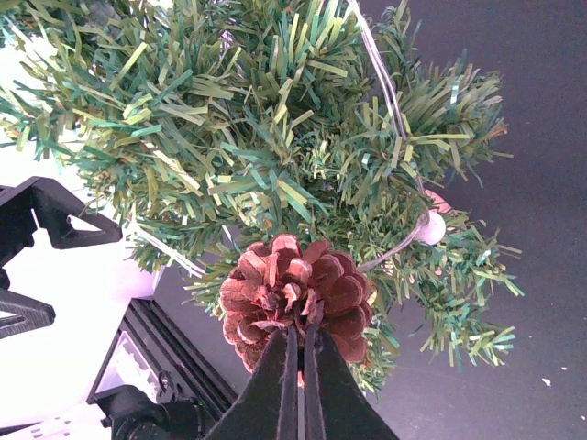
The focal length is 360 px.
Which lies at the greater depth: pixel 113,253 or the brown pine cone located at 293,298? pixel 113,253
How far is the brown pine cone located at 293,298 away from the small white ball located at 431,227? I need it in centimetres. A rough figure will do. approx. 9 centimetres
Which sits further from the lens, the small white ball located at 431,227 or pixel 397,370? pixel 397,370
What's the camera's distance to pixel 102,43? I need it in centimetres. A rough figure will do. approx. 12 centimetres
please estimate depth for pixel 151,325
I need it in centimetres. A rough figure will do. approx. 68 centimetres
